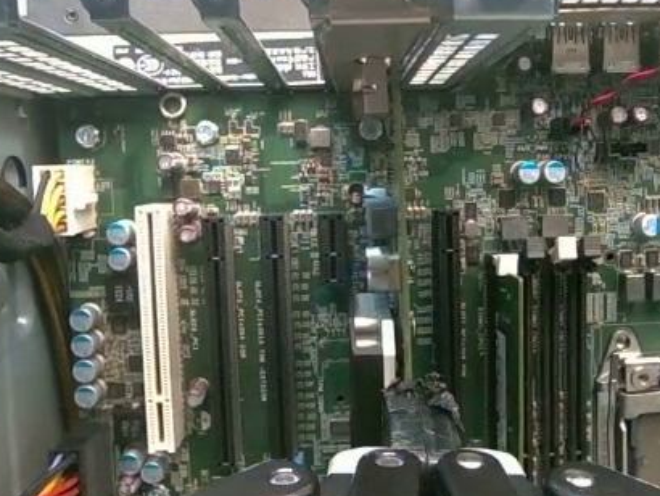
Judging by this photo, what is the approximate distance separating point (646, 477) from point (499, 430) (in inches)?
2.48

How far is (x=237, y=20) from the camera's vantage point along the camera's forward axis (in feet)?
0.405

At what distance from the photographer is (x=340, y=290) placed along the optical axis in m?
0.234

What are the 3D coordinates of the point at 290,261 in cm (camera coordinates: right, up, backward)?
(-1.4, -0.5, -23.3)

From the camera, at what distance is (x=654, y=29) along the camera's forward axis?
7.92 inches

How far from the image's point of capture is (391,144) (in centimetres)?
22.7

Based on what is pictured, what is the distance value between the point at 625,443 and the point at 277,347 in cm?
13.6

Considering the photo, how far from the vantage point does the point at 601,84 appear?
0.219m

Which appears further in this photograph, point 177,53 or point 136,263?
point 136,263

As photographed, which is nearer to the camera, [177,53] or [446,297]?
[177,53]

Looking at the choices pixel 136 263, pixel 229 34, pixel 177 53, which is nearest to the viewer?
pixel 229 34

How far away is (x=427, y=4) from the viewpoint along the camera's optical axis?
0.118 m

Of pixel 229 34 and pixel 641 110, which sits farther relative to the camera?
pixel 641 110

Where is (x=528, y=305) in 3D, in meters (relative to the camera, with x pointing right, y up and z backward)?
(0.072, -0.021, -0.227)

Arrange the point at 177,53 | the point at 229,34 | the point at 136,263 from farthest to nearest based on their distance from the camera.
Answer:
the point at 136,263
the point at 177,53
the point at 229,34

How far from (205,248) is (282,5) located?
0.091 metres

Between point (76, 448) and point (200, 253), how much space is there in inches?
2.98

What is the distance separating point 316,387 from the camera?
9.39 inches

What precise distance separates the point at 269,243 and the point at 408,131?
0.064 meters

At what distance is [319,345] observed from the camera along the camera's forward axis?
237 mm

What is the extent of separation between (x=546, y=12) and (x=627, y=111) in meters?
0.117

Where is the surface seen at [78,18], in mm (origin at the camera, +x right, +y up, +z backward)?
(-90, 83, -232)

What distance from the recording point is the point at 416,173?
0.229m
